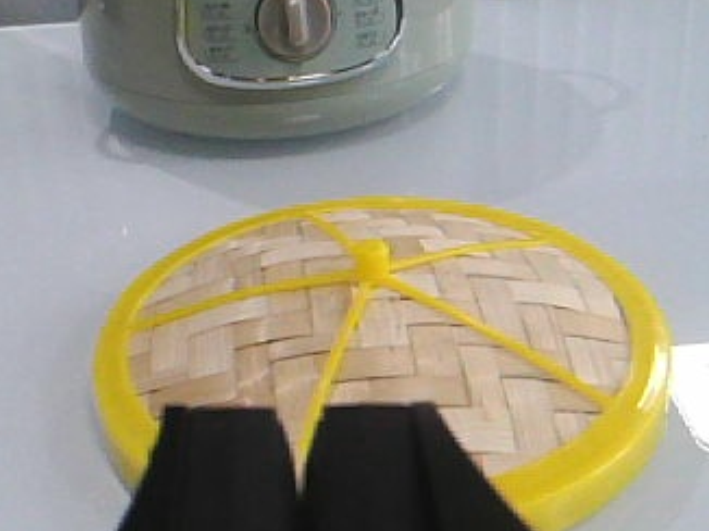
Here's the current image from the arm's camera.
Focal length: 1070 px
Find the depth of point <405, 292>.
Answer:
approx. 0.407 m
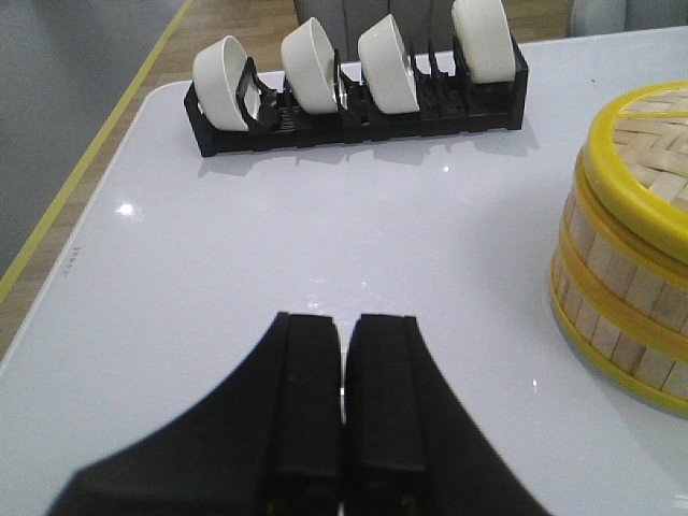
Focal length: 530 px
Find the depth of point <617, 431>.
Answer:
approx. 0.368 m
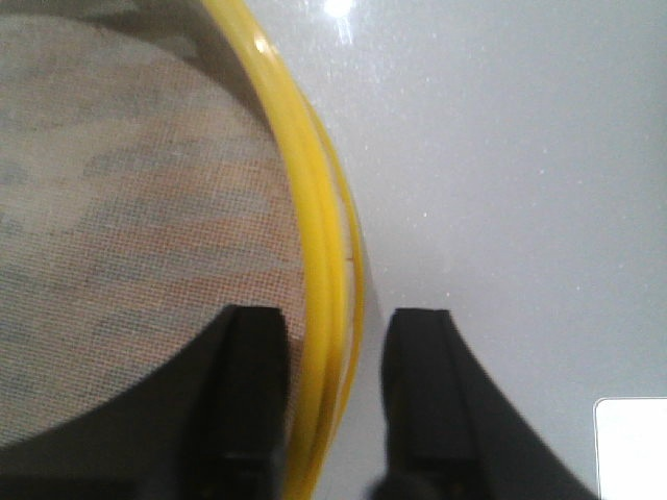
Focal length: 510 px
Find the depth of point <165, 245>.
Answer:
approx. 0.148 m
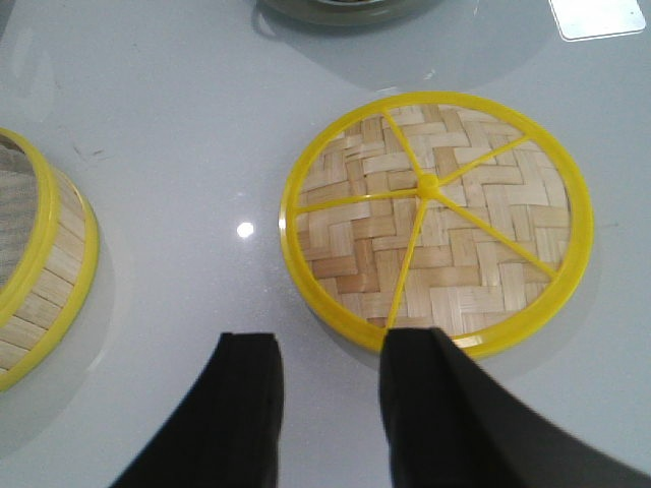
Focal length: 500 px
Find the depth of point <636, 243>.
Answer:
approx. 0.352 m
